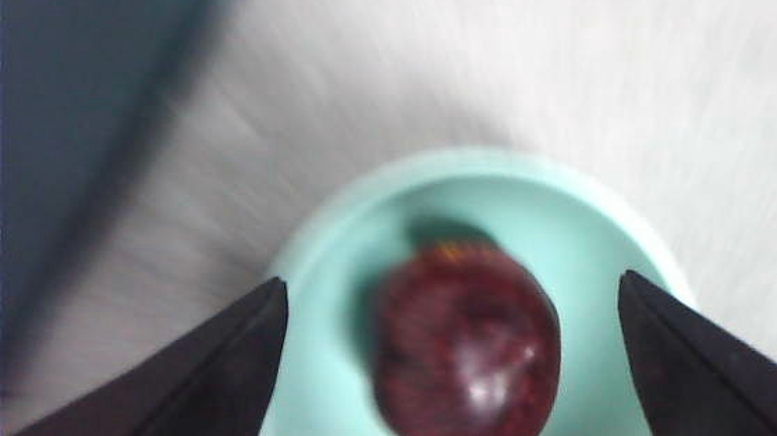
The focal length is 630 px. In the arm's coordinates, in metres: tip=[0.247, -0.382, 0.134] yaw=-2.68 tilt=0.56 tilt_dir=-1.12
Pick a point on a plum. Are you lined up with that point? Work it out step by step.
Plum: at (467, 353)
Where the gripper would land: (459, 285)
Gap right in the image ≈ 0.002 m
Gap up in the image ≈ -0.017 m
Image right, in the arm's axes = (cos(yaw), sin(yaw)) = (cos(-2.68), sin(-2.68)) = (-0.895, -0.445)
Image up, in the arm's axes = (-sin(yaw), cos(yaw)) = (0.445, -0.895)
Move = gap right × image right + gap up × image up = 0.002 × (-0.895, -0.445) + (-0.017) × (0.445, -0.895) = (-0.009, 0.014) m
New position = tip + move = (0.247, -0.382) + (-0.009, 0.014) = (0.238, -0.368) m
Length of the move = √((-0.009)² + 0.014²) = 0.017 m
Lined up (within 0.02 m)? 0.017 < 0.02, so yes
